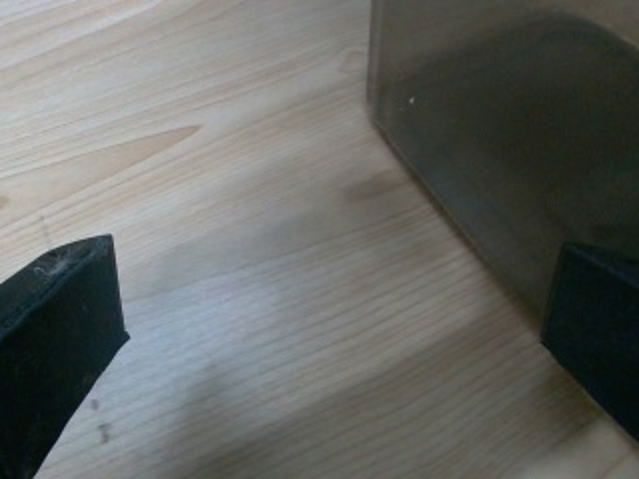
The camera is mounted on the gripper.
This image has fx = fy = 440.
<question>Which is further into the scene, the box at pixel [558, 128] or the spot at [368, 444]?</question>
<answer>the spot at [368, 444]</answer>
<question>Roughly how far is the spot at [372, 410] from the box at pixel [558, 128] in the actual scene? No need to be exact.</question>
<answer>8 centimeters</answer>
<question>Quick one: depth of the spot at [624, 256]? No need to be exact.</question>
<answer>8 centimeters</answer>
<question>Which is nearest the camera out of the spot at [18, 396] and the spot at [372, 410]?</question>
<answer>the spot at [18, 396]</answer>
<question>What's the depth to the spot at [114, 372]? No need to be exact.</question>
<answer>12 centimeters</answer>
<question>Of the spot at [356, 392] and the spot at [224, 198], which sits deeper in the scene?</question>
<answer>the spot at [224, 198]</answer>
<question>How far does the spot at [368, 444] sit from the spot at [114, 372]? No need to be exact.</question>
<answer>7 centimeters</answer>
